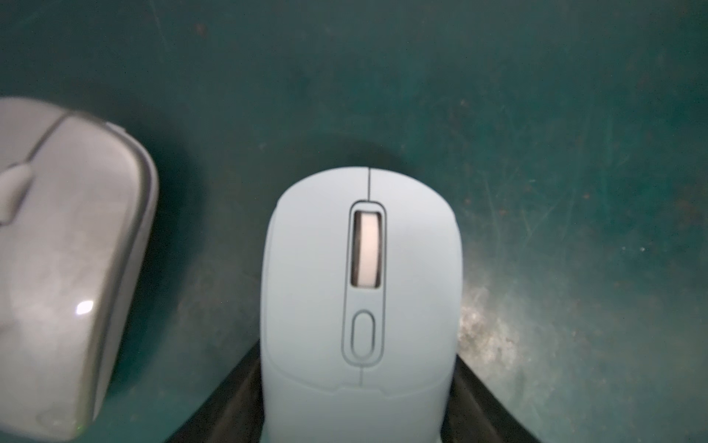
- Robot, how far are your fingertips from the grey mouse at pixel column 65, row 268? No need to be exact.
- ~9 cm
- Can you tell me the distance from the gripper's fingers to the blue mouse at pixel column 362, row 268? No need to be exact.
- ~5 cm
